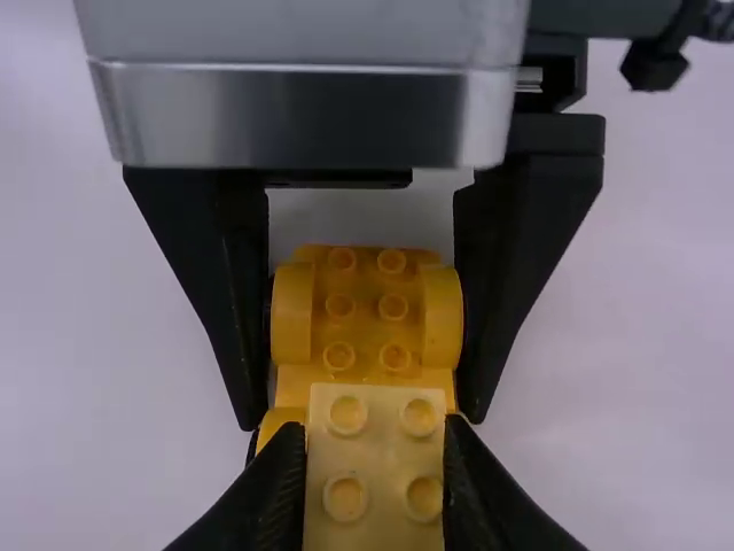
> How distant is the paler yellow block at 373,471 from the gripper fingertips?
around 6 mm
